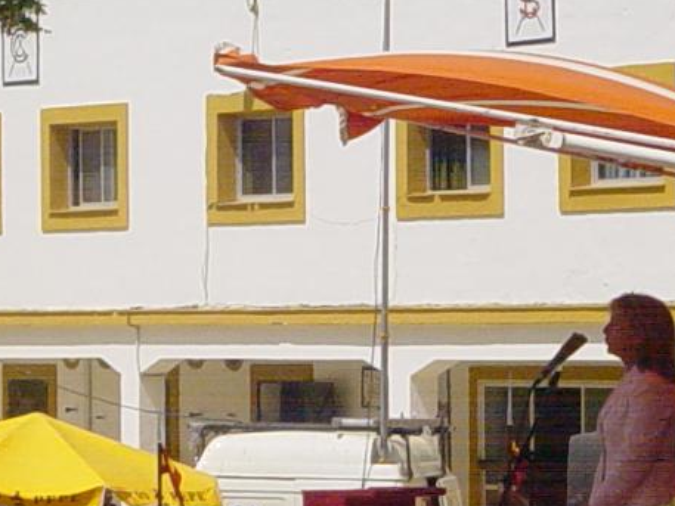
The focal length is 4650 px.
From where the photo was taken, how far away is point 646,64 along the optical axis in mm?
11326

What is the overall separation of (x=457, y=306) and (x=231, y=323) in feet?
3.71

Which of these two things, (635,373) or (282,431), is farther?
(282,431)

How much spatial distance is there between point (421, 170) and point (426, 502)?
6279 mm

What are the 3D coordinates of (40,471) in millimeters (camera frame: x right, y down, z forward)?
(-479, 353, 7499)

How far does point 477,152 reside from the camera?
12.3 meters

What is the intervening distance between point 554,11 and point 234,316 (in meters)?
2.22

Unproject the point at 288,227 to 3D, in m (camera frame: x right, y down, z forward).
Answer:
(-0.14, -0.07, 13.03)

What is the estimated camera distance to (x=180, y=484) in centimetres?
792

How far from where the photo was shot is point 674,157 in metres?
3.68

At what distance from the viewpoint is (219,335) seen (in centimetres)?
1358

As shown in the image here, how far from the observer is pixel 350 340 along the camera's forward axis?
43.2 feet

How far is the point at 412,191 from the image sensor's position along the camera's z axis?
1251 cm

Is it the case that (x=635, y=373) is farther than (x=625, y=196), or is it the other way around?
(x=625, y=196)

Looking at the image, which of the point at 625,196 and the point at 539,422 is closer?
the point at 539,422

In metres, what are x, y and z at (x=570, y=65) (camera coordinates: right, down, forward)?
(0.21, -0.17, 4.16)

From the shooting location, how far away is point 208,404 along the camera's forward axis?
46.9ft

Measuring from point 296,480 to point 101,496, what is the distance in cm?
376

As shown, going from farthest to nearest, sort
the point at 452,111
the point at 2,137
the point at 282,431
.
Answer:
the point at 2,137 > the point at 282,431 > the point at 452,111

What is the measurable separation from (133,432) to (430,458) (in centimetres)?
278

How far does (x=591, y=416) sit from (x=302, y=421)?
9.93ft

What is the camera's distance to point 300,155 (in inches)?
509

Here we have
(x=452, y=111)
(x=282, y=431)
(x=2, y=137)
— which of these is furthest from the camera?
(x=2, y=137)
